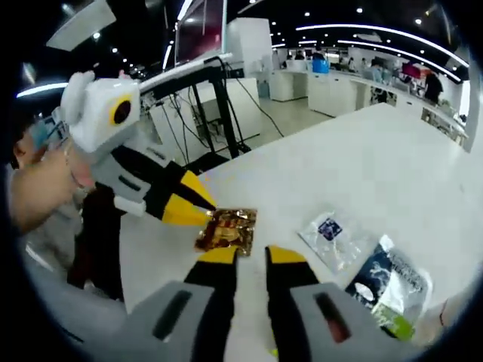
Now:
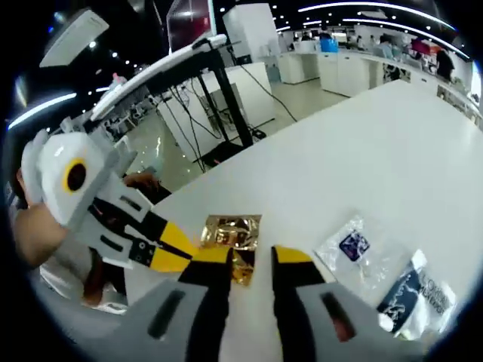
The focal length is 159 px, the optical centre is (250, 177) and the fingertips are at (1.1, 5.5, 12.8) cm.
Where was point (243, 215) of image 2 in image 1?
[241, 206]
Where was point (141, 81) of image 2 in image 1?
[156, 83]
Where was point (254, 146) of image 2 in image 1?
[249, 154]
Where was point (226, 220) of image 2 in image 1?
[225, 212]
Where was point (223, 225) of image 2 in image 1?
[224, 214]
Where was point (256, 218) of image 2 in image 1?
[252, 209]
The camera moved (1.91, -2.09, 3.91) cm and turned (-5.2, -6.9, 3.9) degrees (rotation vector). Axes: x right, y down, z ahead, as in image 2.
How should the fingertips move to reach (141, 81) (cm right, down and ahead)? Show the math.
Same point in image 1: (156, 83)
Lens distortion: too large to triangulate
Depth ~ 16.3 cm
Right of the camera ~ -16.4 cm
Down from the camera ~ -14.5 cm
From the fingertips = (right, down, depth) - fingertips = (-16.4, -14.5, 16.3) - (1.1, 5.5, 12.8) = (-17.5, -20.0, 3.5) cm
Is that point where the fingertips would close? no
